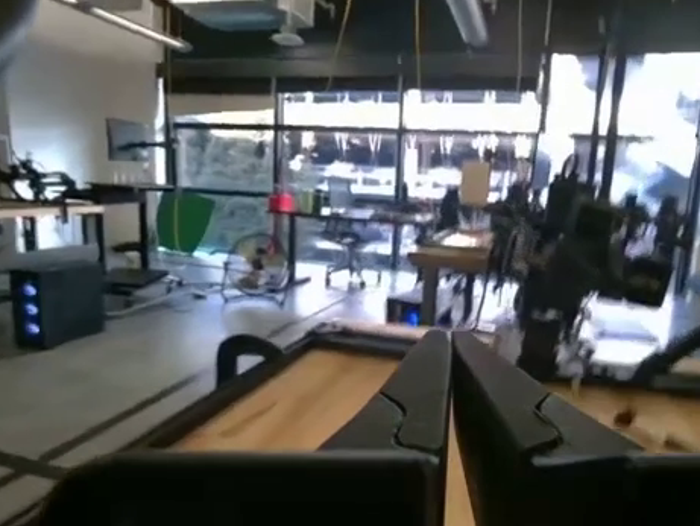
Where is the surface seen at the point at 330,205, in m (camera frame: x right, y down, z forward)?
(-0.158, -0.493, 4.334)

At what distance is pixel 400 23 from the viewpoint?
408.8 centimetres

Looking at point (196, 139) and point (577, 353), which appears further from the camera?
point (196, 139)

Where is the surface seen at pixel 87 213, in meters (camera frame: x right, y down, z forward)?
(-1.949, -0.368, 3.919)

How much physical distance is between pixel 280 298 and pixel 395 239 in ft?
3.64

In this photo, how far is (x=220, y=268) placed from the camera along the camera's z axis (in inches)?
180.15

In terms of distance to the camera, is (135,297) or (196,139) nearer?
(135,297)

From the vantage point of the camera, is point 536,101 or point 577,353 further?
point 536,101

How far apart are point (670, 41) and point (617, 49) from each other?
1.209 ft

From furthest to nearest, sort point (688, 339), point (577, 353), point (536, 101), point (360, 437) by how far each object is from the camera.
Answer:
point (536, 101) > point (577, 353) > point (688, 339) > point (360, 437)

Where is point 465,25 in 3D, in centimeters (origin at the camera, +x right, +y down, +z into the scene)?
(92.2, -189.2, 384.3)

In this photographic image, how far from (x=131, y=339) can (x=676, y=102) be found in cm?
412.2

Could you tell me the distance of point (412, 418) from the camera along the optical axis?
0.07 meters

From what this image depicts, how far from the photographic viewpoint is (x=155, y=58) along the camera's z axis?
4.84 meters

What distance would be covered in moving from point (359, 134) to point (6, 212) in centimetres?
252.3

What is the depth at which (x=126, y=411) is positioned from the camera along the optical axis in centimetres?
232.3

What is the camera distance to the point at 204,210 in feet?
15.68

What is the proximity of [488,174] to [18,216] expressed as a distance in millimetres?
2829

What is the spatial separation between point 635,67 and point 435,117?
5.113 ft

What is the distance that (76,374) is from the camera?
2.72 meters

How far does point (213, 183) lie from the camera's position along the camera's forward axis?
4.78 meters

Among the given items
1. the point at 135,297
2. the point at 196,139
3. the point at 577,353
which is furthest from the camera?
the point at 196,139

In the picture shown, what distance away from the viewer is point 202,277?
14.695 ft
